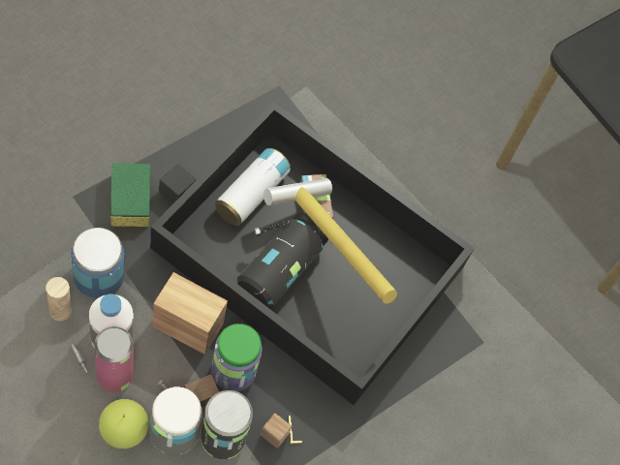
Tell me: point (429,288) or point (138,156), which is nearer the camera?
(a) point (429,288)
(b) point (138,156)
=> a
Roughly how far is the hammer at (330,230) from the block at (175,183) in the actual scene?
(a) 0.14 metres
(b) 0.27 metres
=> b
What's the distance from my viewpoint to the block at (175,183)?
(a) 1.30 metres
(b) 0.60 metres
(c) 0.88 metres
(d) 1.92 metres
=> d
How far back from the lens is point (218,249)?
(a) 1.93 metres
(b) 3.79 metres
=> a
Could you estimate how far point (377,264) is from the camera?
(a) 0.89 metres
(b) 1.95 metres
(c) 4.27 metres
(d) 9.35 metres
=> b
Which is the more faraway one, point (497,25) or point (222,196)?
(a) point (497,25)
(b) point (222,196)
=> a
